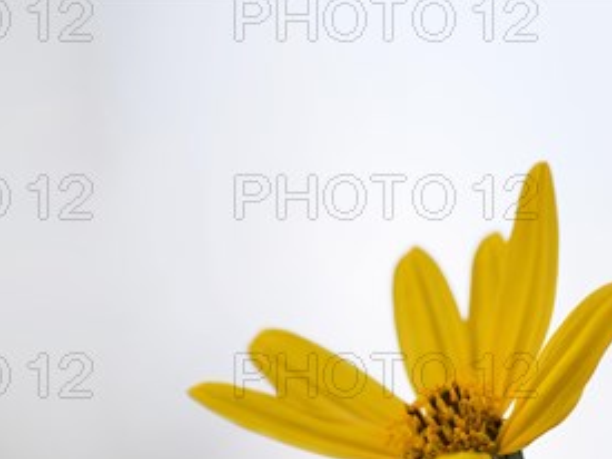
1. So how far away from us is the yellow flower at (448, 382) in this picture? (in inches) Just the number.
11.8
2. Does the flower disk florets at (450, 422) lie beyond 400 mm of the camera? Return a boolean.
false
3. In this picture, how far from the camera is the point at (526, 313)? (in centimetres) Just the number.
28.9
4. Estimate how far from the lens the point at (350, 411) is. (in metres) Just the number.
0.305
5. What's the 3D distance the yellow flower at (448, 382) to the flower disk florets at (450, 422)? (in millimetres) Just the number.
6
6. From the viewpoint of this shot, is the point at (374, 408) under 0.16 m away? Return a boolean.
false
